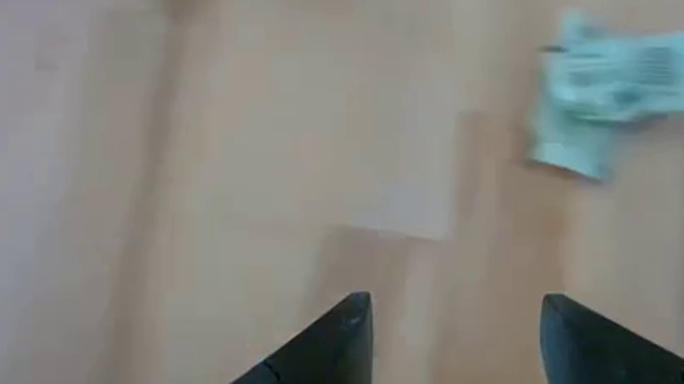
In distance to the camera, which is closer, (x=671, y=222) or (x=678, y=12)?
(x=671, y=222)

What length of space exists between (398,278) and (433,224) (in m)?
0.02

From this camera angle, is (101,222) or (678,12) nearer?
(101,222)

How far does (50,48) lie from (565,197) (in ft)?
0.58

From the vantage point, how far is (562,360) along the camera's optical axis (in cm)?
8.8

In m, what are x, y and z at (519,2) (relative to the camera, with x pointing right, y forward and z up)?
(0.066, 0.195, 0.070)

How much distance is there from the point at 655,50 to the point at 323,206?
0.416ft

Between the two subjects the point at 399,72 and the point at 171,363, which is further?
the point at 399,72

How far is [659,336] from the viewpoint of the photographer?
6.47 inches

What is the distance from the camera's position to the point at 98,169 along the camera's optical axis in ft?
0.58

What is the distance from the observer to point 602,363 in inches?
2.89

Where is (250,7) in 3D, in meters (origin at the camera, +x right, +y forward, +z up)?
(-0.030, 0.193, 0.063)

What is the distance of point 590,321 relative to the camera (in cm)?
8.4

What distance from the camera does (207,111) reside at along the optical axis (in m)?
0.18

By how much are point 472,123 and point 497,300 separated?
0.06m

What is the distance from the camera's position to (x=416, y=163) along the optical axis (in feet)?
0.59

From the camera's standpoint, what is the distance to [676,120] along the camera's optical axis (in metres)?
0.18

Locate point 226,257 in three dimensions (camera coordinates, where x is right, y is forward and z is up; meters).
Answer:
(-0.035, 0.172, -0.021)

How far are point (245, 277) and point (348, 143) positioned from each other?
54mm

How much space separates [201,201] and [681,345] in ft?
0.54

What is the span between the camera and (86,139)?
0.18m
